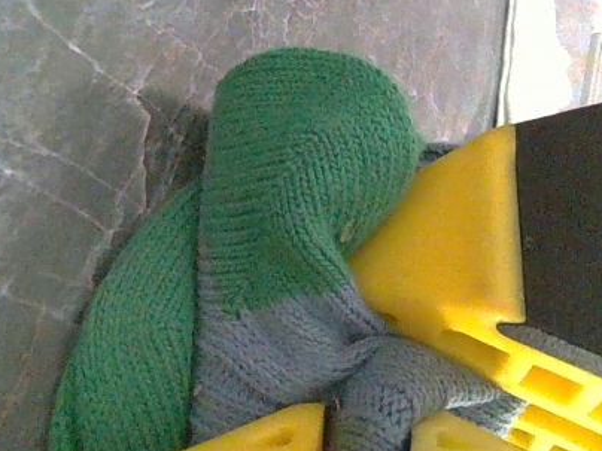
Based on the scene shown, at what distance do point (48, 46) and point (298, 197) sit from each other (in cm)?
4.2

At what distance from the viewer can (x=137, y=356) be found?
3.48 inches

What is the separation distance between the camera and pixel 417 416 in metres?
0.079

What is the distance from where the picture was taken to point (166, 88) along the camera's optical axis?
0.106 meters

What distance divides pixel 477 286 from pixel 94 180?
60 millimetres

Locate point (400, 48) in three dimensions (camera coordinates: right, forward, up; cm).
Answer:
(3.2, 18.8, 5.8)

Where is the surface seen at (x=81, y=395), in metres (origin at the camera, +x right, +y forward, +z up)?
(-0.031, 0.086, -0.024)

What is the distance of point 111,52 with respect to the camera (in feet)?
0.317

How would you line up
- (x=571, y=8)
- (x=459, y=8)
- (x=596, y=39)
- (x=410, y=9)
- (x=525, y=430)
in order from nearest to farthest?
(x=525, y=430) → (x=410, y=9) → (x=459, y=8) → (x=571, y=8) → (x=596, y=39)

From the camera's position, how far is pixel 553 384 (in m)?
0.089

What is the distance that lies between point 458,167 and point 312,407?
0.148 feet

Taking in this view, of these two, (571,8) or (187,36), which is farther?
(571,8)

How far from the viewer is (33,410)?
0.280 feet

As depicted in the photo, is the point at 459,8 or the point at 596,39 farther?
the point at 596,39

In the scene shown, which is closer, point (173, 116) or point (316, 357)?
point (316, 357)

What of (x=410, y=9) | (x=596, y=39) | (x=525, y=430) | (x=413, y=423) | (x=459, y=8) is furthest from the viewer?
(x=596, y=39)

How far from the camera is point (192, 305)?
0.304ft

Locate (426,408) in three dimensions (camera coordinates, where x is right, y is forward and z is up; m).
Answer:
(0.018, 0.080, -0.025)

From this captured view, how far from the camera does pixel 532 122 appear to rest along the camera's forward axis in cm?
9.6

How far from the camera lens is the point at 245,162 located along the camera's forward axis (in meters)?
0.091
